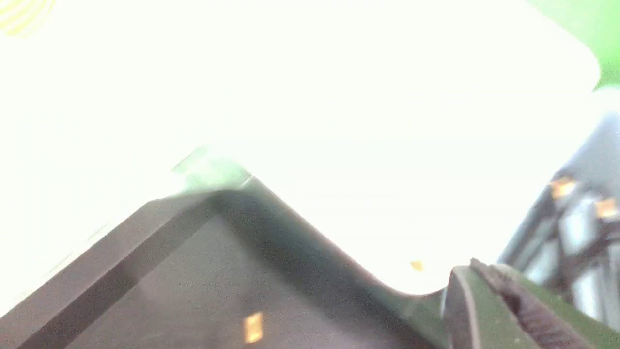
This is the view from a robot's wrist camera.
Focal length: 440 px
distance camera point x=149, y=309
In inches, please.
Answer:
13.6 inches.
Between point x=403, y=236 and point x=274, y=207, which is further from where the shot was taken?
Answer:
Point x=274, y=207.
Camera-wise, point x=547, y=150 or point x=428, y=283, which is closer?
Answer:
Point x=428, y=283.
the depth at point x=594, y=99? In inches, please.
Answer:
16.3 inches.
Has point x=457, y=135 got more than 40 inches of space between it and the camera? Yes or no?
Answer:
No.
